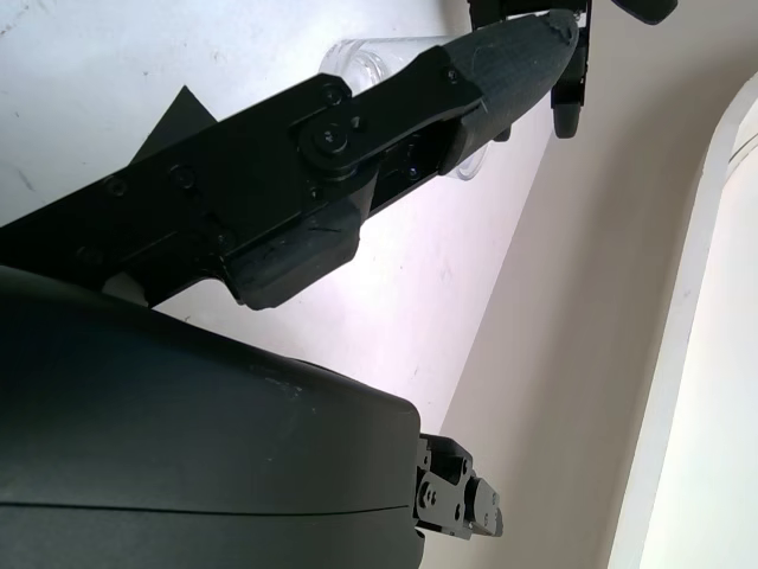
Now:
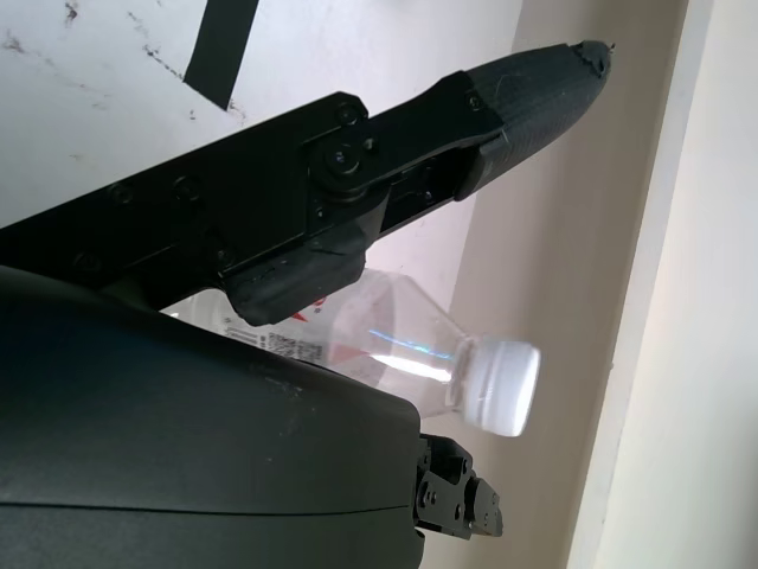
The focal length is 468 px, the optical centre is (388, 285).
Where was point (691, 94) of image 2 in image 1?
[697, 298]
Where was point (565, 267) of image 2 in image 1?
[556, 464]
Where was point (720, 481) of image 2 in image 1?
out of view
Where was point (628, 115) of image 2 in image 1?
[631, 307]
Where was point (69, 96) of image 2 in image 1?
out of view
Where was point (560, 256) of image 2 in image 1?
[551, 450]
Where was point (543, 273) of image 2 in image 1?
[530, 467]
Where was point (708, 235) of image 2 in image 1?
[719, 451]
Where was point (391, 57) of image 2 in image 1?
[378, 237]
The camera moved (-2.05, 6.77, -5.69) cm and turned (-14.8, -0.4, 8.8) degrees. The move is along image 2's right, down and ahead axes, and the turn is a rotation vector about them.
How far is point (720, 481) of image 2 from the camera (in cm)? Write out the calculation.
Match in image 1: out of view, so can't triangulate
Estimated depth ~ 72.6 cm
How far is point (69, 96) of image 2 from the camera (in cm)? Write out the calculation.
Match in image 1: out of view, so can't triangulate
Estimated depth ~ 16.9 cm
